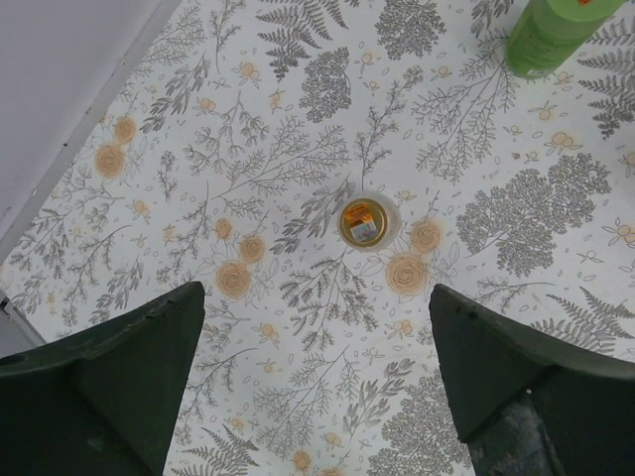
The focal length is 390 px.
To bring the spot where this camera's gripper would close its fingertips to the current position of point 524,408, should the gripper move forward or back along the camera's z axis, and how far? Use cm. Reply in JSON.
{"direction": "back", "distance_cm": 6.9}

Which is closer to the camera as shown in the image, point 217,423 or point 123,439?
point 123,439

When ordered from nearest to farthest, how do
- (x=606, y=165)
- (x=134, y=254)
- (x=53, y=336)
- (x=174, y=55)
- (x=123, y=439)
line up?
(x=123, y=439) < (x=606, y=165) < (x=174, y=55) < (x=134, y=254) < (x=53, y=336)

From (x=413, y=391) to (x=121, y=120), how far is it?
43.1cm

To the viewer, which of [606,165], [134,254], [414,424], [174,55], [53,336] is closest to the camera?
[606,165]

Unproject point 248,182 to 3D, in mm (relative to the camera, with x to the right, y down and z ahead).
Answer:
(-74, -61, 406)

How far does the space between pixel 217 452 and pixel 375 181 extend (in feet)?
1.155

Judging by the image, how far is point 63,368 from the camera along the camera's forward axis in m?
0.069

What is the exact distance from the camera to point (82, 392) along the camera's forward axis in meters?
0.074

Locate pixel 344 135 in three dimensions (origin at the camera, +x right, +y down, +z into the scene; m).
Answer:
(0.025, -0.104, 0.378)

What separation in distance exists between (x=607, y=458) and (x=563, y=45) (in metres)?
0.294

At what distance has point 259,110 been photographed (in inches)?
15.61

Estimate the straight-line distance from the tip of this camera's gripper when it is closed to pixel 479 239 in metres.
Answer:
0.257

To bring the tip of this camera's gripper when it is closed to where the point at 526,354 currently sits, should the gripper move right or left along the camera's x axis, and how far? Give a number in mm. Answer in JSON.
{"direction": "right", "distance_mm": 45}

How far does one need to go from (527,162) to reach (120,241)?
1.432 ft

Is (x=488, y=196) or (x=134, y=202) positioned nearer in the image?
(x=488, y=196)

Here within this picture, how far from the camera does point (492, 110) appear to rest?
1.132ft

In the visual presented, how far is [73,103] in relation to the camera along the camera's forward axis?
0.439 m

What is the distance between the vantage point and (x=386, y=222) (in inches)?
10.92

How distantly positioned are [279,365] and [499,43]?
0.377 meters

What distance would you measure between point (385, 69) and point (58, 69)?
13.20 inches

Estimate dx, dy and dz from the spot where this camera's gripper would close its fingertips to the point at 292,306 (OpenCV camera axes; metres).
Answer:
(-0.026, 0.049, 0.256)

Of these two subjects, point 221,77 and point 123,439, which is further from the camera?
point 221,77

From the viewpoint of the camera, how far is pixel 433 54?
0.353 m

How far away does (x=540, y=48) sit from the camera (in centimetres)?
27.8

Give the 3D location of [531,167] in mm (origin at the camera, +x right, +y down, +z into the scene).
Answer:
(189, -66, 341)

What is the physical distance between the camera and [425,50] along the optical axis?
1.163 feet
